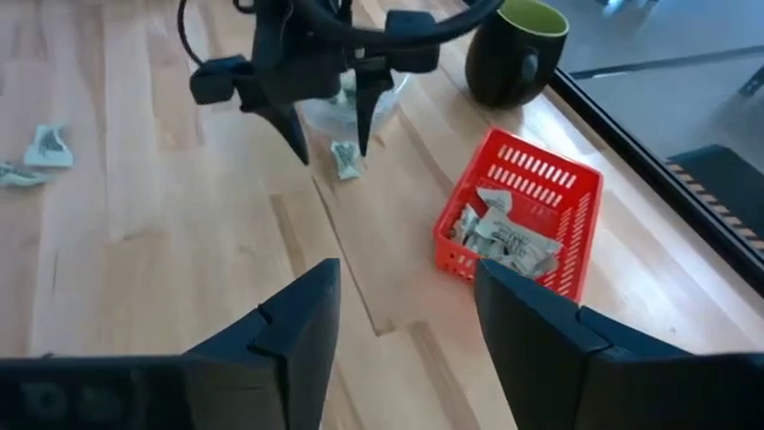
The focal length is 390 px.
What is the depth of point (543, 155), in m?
0.366
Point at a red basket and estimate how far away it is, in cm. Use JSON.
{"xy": [553, 185], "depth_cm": 37.8}
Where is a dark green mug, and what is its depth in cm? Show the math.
Pixel: (518, 41)
Endpoints: (472, 38), (554, 69)
Span in pixels = √((554 - 472)² + (69 - 38)²) = 88 px
Real span ≈ 9.8 cm
Depth = focal length × real span / span in pixels = 390 × 9.8 / 88 = 43.4 cm
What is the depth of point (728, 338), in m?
0.329
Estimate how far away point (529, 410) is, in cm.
8.1
